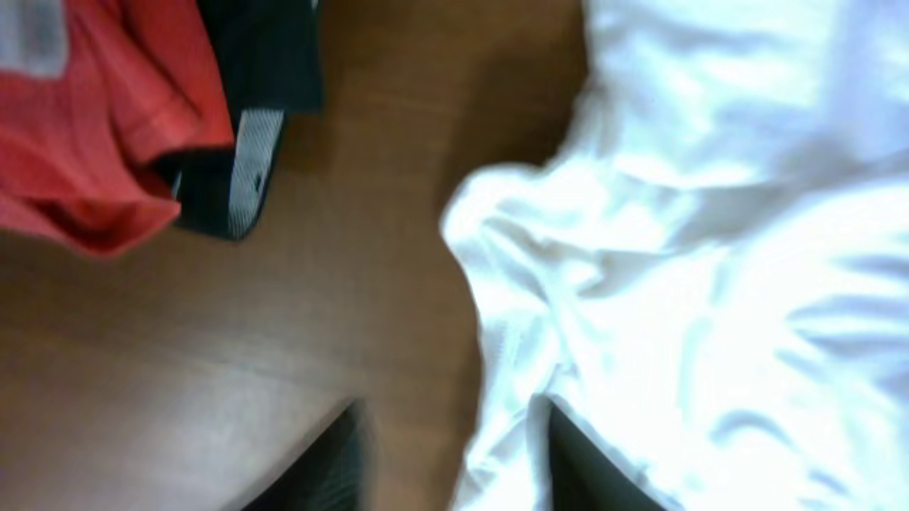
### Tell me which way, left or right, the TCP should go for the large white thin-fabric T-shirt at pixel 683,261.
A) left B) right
B)

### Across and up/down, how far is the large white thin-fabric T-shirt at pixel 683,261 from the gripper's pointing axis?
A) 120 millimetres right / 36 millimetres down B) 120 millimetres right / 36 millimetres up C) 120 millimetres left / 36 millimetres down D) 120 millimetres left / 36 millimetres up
A)

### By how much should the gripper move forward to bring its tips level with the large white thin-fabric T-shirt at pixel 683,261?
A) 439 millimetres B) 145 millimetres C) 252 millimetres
B)

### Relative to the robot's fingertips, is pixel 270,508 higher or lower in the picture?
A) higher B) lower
B)

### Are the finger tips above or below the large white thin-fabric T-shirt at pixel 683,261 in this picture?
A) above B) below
B)

